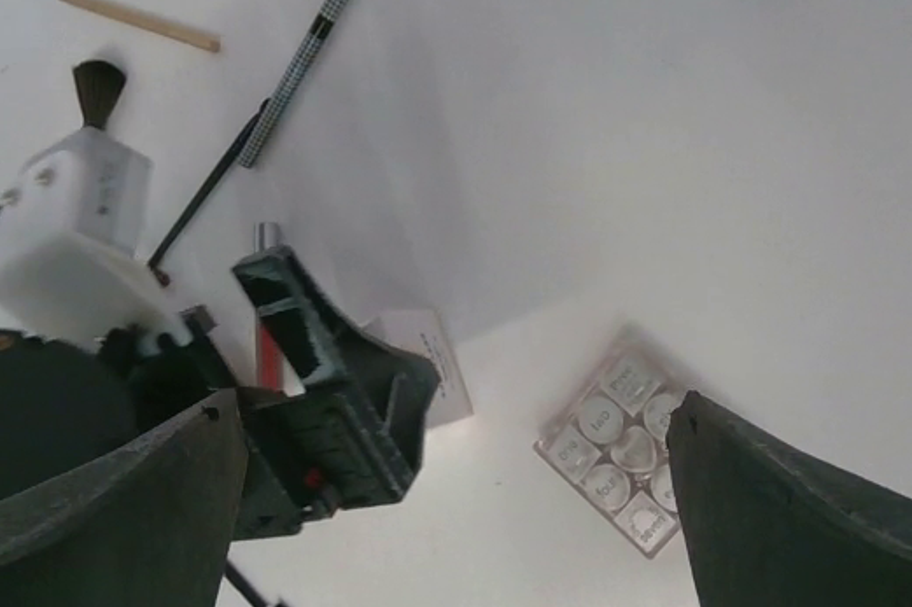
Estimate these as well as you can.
### From the wrist camera's view, on which side of the gripper, left or right, could another object sit while sharing the tan stick seen at (126, 14)'s side?
left

### Assuming x increases rightward, does the black brush seen at (100, 79) have a smaller x-coordinate than the image's centre pixel?
yes

